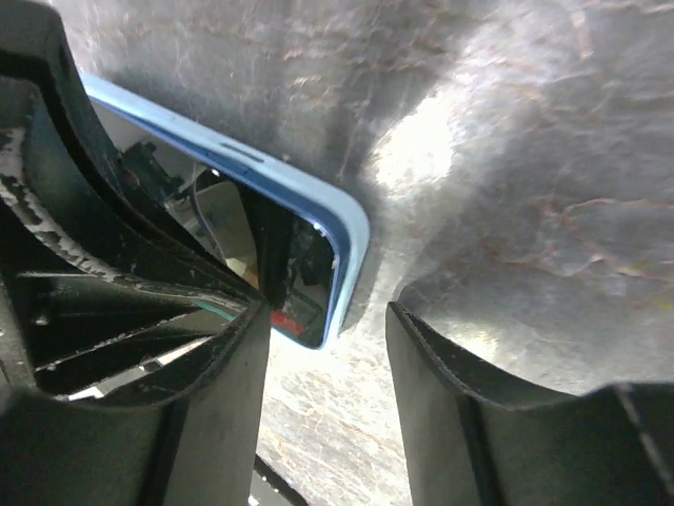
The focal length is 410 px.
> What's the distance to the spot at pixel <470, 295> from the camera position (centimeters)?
Depth: 13.1 centimeters.
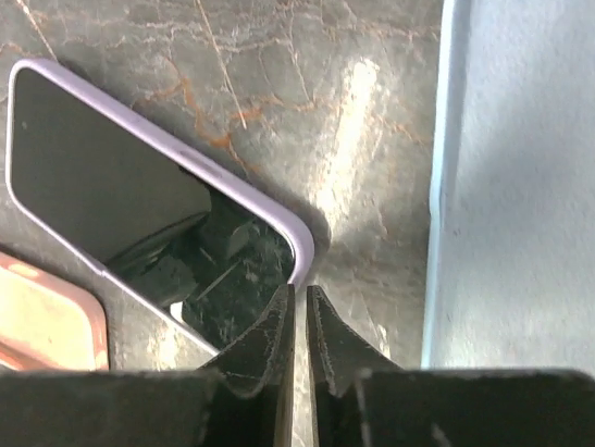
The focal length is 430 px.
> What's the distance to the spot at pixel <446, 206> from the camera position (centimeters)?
Depth: 12.8 centimeters.
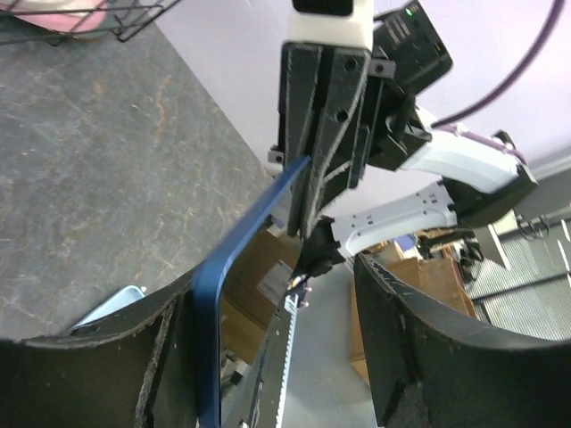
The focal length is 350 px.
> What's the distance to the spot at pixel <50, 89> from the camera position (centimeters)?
Depth: 42.2 centimeters.
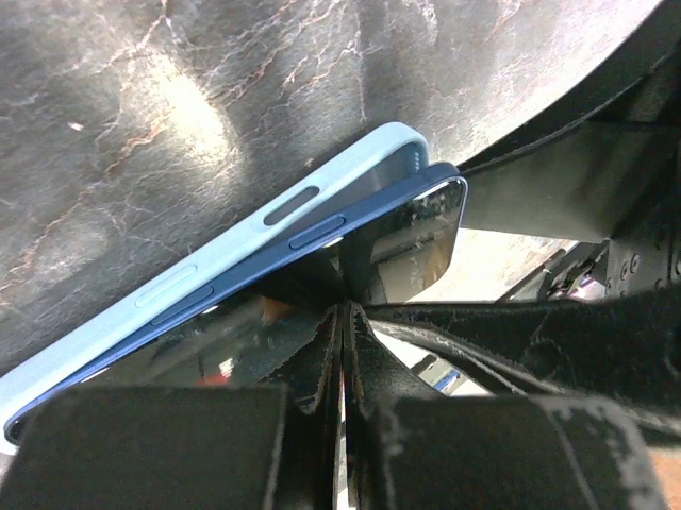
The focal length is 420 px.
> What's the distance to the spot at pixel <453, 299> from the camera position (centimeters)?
Depth: 28.8 centimeters.
